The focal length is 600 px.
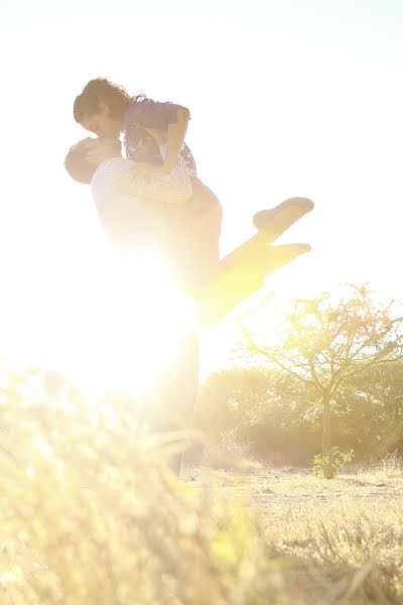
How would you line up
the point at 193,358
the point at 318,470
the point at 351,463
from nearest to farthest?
1. the point at 193,358
2. the point at 318,470
3. the point at 351,463

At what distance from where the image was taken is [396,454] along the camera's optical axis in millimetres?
18734

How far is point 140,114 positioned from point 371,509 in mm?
2128

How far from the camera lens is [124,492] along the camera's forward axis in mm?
1158

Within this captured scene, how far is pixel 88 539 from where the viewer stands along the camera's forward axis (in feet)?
3.73

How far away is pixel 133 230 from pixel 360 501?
1.81 m

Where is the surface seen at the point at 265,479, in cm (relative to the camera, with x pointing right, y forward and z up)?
(106, 992, -293)

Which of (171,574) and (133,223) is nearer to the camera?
(171,574)

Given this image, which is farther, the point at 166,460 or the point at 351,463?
the point at 351,463

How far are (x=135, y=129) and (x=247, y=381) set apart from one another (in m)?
19.8

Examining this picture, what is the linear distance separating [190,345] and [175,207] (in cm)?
72

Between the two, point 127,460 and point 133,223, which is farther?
point 133,223

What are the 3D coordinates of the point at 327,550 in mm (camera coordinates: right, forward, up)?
(379, 1790, -740)

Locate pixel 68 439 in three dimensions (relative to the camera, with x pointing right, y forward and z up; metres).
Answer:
(-0.28, 1.24, -0.28)

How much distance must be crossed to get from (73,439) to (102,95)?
2.28m

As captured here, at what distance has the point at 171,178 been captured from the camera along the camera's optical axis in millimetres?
2826

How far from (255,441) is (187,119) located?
59.6ft

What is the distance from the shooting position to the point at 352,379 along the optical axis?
20.7 meters

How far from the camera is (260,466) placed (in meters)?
15.5

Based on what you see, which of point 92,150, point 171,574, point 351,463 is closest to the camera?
point 171,574

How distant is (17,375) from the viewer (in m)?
1.20

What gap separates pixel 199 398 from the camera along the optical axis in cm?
2206

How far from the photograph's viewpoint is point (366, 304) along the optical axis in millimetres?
13695
